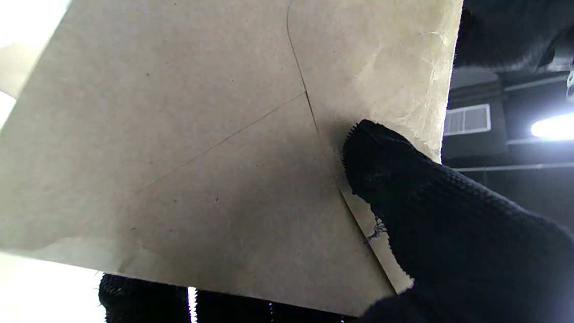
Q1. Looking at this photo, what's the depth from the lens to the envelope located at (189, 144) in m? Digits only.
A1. 0.089

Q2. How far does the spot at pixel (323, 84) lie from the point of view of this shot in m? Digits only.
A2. 0.109

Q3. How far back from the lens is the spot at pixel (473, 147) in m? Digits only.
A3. 3.013

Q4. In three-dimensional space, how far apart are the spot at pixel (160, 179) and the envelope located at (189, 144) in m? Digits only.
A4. 0.014

